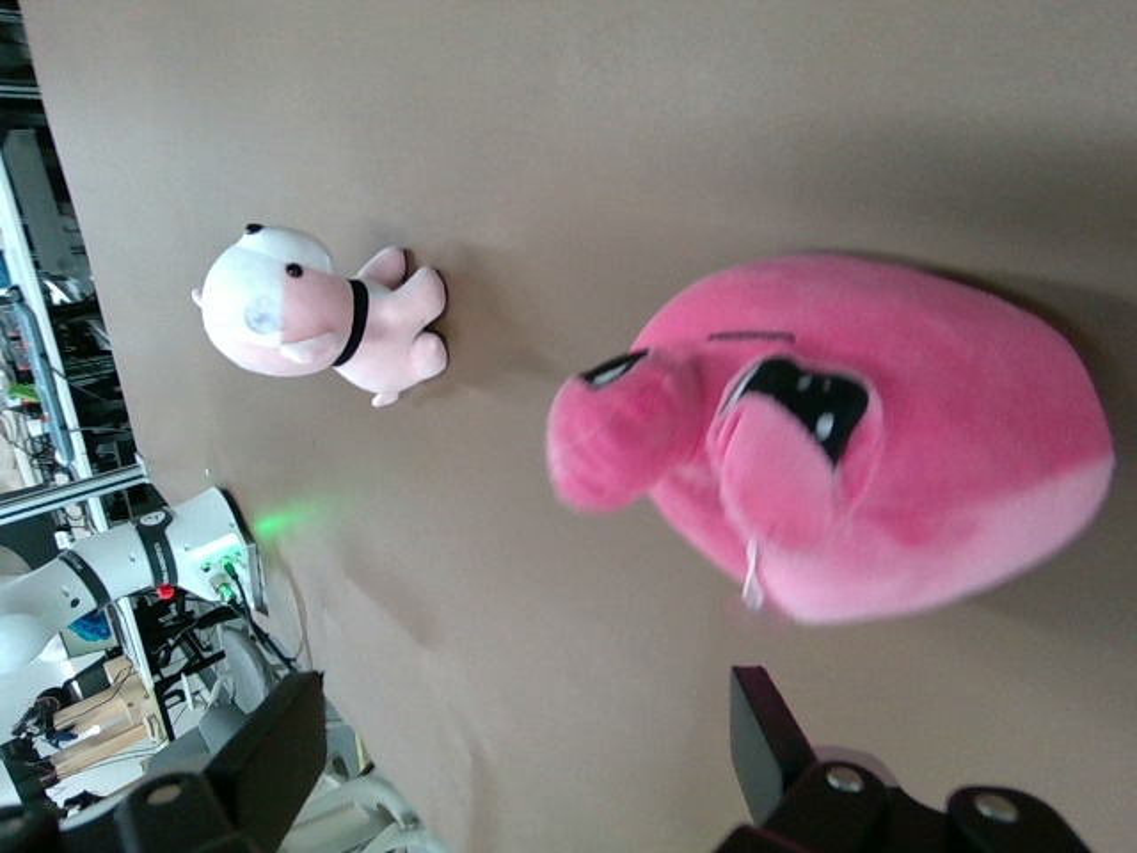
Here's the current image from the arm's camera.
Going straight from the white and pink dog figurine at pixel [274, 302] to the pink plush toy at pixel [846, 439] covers 0.408 m.
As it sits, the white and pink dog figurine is 0.170 m tall.
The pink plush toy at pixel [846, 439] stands 0.182 m high.
